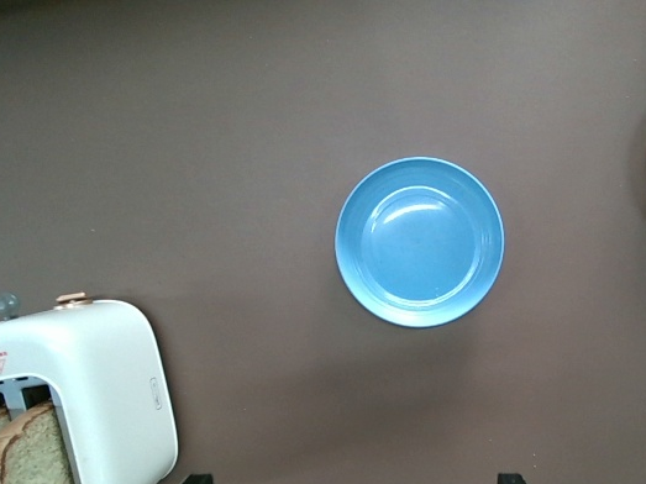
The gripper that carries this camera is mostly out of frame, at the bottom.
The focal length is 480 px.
the white toaster seen at (85, 352) offset from the jaw tips along pointing direction: 28.5cm
left or right from the fingertips to the blue plate seen at (421, 235): right
the white toaster seen at (85, 352) lateral displacement from the jaws: left: 27.7cm
